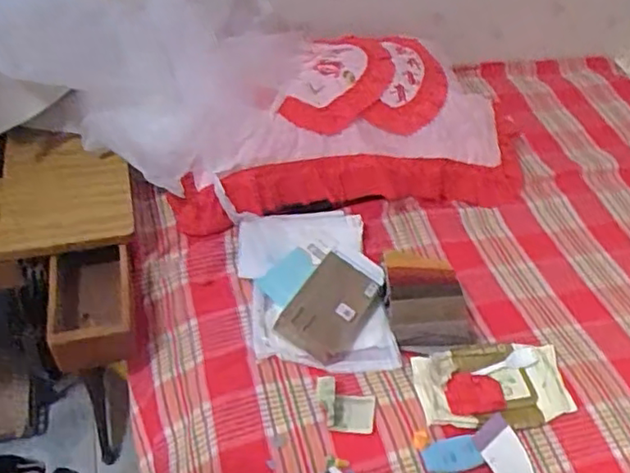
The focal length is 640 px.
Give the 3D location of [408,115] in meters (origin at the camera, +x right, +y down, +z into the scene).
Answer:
(0.172, -0.224, 1.181)

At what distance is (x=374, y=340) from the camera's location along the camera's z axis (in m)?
0.995

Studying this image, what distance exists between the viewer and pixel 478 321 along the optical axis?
1023mm

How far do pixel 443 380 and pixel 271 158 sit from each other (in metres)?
0.468

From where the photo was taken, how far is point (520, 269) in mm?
1142

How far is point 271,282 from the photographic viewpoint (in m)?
1.044

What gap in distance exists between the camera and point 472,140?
1206mm

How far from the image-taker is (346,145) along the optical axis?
1.132 m

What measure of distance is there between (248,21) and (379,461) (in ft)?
2.741

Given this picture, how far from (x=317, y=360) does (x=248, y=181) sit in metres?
0.329

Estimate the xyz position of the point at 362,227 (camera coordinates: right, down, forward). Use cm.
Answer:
(8.6, -1.7, 114.6)

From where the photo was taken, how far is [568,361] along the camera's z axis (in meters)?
0.976

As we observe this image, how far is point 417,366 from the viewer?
3.107 feet

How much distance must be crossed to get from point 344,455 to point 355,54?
729 mm

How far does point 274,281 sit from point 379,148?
1.039 ft

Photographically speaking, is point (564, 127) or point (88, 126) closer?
point (88, 126)

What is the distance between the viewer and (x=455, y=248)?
1.158 meters

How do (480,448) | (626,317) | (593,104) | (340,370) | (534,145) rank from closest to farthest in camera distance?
(480,448)
(340,370)
(626,317)
(534,145)
(593,104)

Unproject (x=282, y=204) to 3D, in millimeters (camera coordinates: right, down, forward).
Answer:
(-58, -56, 1141)

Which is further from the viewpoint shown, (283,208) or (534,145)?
(534,145)

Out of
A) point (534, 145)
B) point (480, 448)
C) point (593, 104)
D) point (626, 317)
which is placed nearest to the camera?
point (480, 448)

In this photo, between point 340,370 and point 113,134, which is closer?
point 340,370

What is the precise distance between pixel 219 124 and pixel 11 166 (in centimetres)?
36.7
